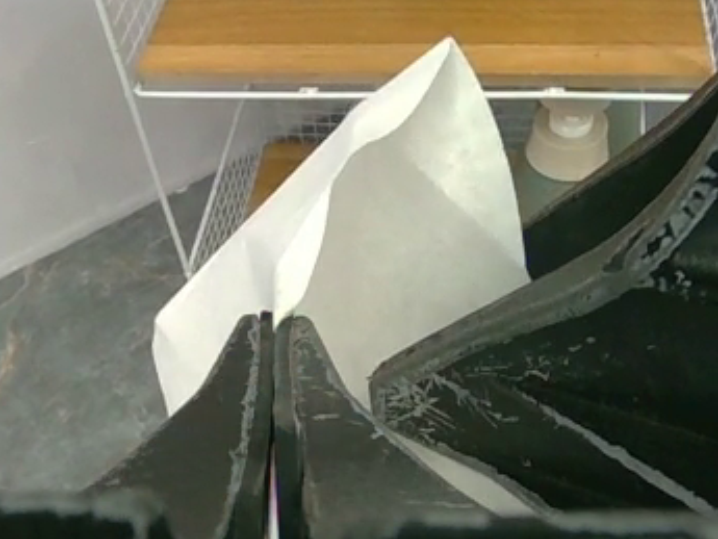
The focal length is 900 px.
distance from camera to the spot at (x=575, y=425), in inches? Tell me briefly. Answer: Looking through the camera, the spot at (x=575, y=425) is about 6.2 in away.
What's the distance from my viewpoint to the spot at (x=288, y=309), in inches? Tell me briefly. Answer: The spot at (x=288, y=309) appears at a camera distance of 5.7 in.
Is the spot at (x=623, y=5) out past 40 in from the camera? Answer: No.
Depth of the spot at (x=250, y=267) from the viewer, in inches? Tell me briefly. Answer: From the viewpoint of this photo, the spot at (x=250, y=267) is 6.6 in away.
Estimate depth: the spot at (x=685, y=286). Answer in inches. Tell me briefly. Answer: The z-distance from the camera to the spot at (x=685, y=286) is 5.1 in.
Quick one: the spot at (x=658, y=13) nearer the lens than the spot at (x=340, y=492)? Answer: No.
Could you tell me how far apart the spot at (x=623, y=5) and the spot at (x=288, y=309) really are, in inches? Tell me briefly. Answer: As the crow flies, the spot at (x=623, y=5) to the spot at (x=288, y=309) is 15.0 in.
